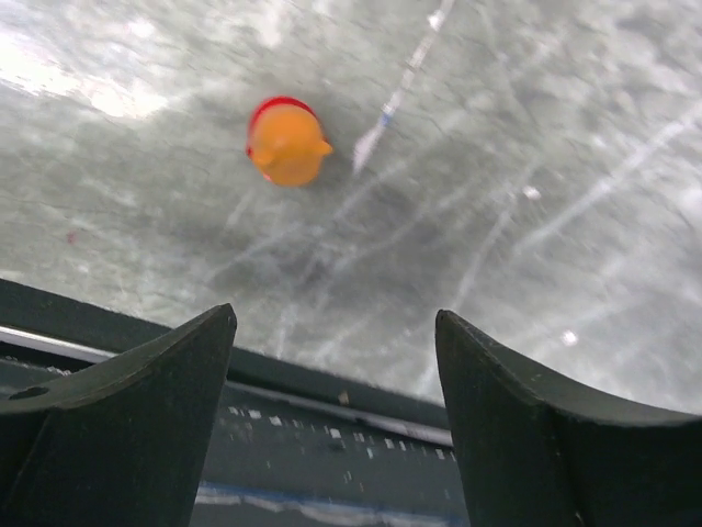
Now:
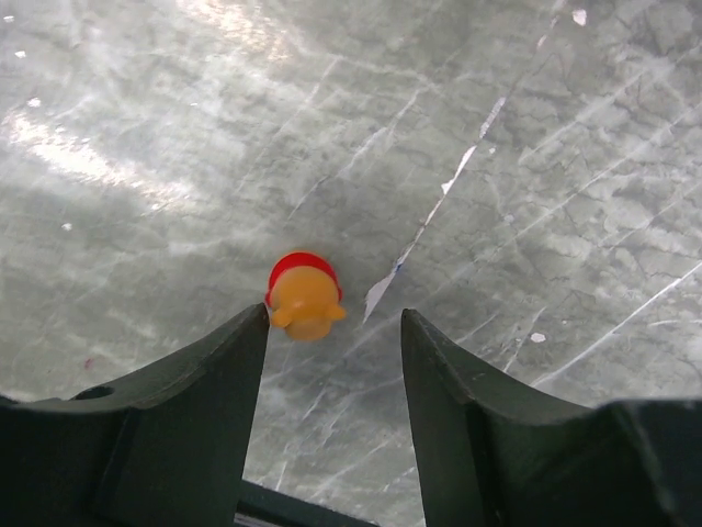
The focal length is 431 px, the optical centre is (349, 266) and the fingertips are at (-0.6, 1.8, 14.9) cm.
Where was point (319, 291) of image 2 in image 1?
[303, 128]
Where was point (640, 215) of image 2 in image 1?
[643, 50]
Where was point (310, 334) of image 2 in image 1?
[297, 176]
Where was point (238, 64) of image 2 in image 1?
out of view
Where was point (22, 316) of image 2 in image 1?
out of view
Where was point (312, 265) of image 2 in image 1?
[294, 104]
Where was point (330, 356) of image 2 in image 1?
[320, 218]
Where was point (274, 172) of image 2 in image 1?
[243, 7]
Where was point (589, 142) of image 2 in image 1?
out of view
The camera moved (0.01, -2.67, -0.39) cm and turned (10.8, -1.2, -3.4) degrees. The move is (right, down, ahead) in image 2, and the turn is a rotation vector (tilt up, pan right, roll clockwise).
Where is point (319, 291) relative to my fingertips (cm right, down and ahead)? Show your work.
In image 1: (303, 128)
Lens distortion: small
Corrected for the turn = (303, 128) rotated by (-10.8, 1.2, 3.4) degrees = (319, 211)
Parallax in y = 211 - 291 = -80 px
Pixels from centre = 211 - 266 = -55 px
Depth = (focal length · move down - pixels from centre · move ahead) / parallax = (431 · (-2.67) - (-55) · (-0.39)) / (-80) = (-1150.77 - 21.45) / (-80) = -1172.22 / (-80) = 14.7 cm
Right of the camera = (x - centre x) · depth / focal length = (319 - 349) · 14.7 / 431 = -1.0 cm
Down from the camera = (y - centre y) · depth / focal length = (291 - 266) · 14.7 / 431 = 0.9 cm
From the fingertips = (right, down, depth) - fingertips = (-1.0, 0.9, 14.7) - (-0.6, 1.8, 14.9) = (-0.4, -0.9, -0.2) cm
Between the fingers? yes
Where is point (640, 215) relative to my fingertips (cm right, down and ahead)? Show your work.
In image 1: (643, 50)
Lens distortion: small
Corrected for the turn = (643, 50) rotated by (-10.8, 1.2, 3.4) degrees = (645, 158)
Parallax in y = 158 - 215 = -57 px
Pixels from centre = 158 - 266 = -108 px
Depth = (focal length · move down - pixels from centre · move ahead) / parallax = (431 · (-2.67) - (-108) · (-0.39)) / (-57) = (-1150.77 - 42.12) / (-57) = -1192.89 / (-57) = 20.9 cm
Right of the camera ≈ 14.3 cm
Down from the camera ≈ -2.5 cm
From the fingertips = (right, down, depth) - fingertips = (14.3, -2.5, 20.9) - (-0.6, 1.8, 14.9) = (14.9, -4.3, 6.0) cm
Between the fingers? no
